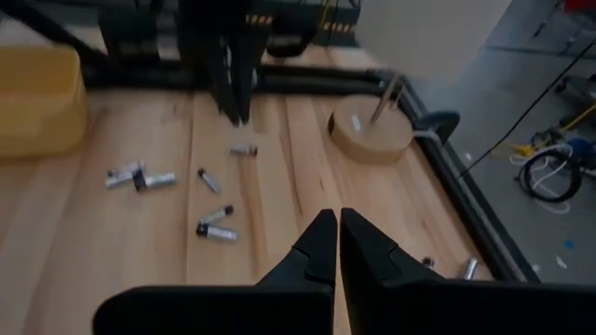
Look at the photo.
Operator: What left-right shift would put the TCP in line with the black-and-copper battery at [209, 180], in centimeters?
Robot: Close to 13.3 centimeters to the left.
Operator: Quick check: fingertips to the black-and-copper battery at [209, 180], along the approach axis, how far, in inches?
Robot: About 11.1 inches, forward only.
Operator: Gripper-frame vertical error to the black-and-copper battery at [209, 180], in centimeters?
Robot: It's 10.4 centimeters down in the gripper's frame.
